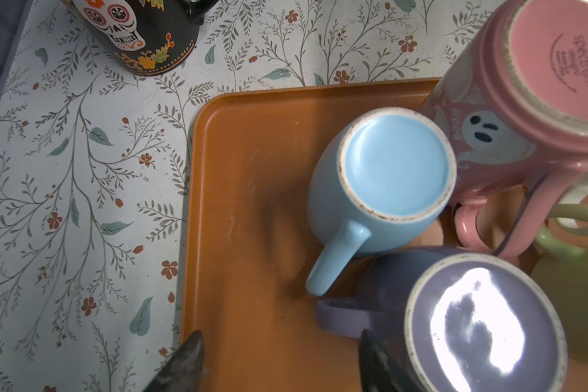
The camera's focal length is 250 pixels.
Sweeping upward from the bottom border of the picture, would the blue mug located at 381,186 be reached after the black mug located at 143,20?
no

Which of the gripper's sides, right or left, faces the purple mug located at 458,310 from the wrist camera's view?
right

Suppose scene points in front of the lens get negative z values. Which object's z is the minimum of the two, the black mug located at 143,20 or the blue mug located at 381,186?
the black mug

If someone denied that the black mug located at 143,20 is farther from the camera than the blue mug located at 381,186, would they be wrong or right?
wrong

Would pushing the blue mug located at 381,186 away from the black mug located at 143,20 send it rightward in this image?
yes

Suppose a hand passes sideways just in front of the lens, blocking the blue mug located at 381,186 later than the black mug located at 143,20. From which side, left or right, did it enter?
left

